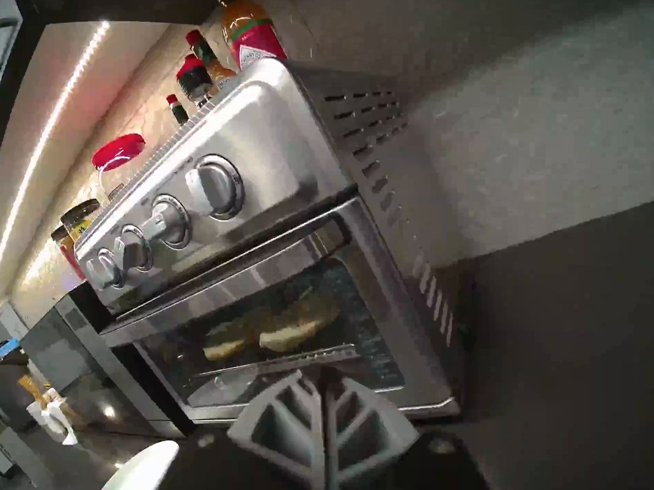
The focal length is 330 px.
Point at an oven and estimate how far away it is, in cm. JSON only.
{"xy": [287, 184], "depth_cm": 22.1}
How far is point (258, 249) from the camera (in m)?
0.26
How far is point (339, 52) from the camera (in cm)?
50.4
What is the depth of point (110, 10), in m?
0.38
